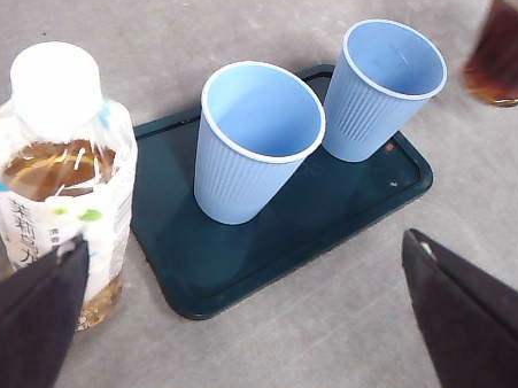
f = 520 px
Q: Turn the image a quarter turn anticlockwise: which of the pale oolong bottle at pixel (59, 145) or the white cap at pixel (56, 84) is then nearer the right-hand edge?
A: the pale oolong bottle
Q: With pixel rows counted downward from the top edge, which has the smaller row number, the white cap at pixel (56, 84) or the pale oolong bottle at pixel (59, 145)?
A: the white cap
